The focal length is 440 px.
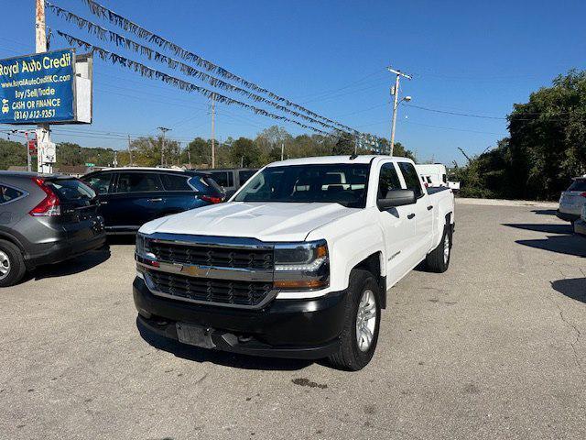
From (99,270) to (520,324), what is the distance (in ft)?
20.3

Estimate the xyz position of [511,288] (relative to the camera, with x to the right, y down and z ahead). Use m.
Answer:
(3.11, 0.97, 6.21)

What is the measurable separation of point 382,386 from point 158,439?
5.36ft

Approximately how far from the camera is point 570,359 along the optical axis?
12.4 ft

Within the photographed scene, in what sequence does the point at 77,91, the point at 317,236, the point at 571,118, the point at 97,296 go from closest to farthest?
the point at 317,236, the point at 97,296, the point at 77,91, the point at 571,118

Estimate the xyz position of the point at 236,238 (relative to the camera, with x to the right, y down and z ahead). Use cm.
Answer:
(-40, 13, 310)

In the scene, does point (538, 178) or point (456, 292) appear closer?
point (456, 292)

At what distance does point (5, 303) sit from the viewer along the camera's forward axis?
5430 millimetres

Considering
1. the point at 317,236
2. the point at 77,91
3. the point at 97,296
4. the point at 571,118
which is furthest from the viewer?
the point at 571,118

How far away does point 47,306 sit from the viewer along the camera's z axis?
533 cm

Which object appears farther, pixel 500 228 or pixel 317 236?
pixel 500 228

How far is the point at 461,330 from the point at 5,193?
6272mm

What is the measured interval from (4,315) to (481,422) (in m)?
5.00

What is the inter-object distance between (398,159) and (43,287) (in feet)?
17.2

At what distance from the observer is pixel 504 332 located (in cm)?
446

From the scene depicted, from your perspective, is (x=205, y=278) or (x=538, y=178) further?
(x=538, y=178)

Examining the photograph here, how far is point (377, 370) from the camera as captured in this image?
357cm

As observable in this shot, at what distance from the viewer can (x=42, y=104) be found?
12.4m

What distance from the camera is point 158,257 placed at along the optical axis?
3459 millimetres

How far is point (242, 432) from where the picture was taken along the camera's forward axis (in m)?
2.77

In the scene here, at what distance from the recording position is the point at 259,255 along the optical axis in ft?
9.98

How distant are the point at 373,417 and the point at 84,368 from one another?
7.87 ft

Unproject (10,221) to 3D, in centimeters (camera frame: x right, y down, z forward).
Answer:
(-393, 2, 607)
